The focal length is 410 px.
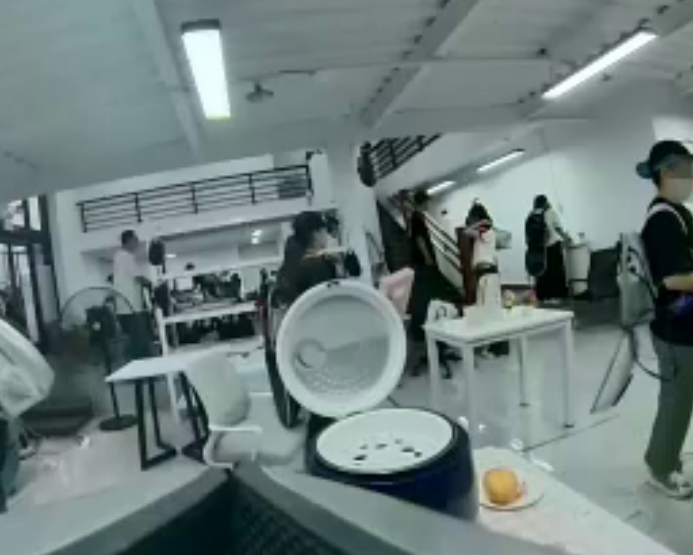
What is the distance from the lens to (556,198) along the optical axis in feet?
15.968

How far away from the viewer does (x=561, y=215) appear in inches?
194.09

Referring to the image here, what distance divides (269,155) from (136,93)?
1634 mm

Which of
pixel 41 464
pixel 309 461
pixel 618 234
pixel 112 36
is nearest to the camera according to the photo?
pixel 309 461

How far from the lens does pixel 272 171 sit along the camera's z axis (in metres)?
4.149

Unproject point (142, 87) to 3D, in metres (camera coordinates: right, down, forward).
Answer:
(-1.512, -1.486, 2.693)

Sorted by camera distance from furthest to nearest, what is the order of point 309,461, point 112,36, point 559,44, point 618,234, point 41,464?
1. point 618,234
2. point 559,44
3. point 41,464
4. point 112,36
5. point 309,461

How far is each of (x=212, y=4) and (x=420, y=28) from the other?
1.617 m

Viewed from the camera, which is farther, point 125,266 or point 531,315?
point 125,266

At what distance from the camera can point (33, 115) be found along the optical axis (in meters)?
2.500

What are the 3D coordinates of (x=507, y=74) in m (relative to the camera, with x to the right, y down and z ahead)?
(1.635, -1.933, 3.790)

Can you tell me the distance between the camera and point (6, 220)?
3.417 meters

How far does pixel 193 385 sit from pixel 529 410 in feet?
8.082

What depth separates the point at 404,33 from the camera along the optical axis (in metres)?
2.937

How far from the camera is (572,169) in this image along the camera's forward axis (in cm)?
475.5

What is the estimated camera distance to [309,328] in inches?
31.49

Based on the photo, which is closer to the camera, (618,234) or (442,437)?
(442,437)

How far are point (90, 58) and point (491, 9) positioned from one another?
9.311 ft

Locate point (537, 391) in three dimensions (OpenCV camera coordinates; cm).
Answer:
(161.1, 93.0, 336.8)

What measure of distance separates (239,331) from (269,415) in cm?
214.9

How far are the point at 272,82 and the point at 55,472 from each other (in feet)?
11.096

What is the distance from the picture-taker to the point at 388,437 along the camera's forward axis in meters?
0.747

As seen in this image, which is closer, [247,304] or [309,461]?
[309,461]
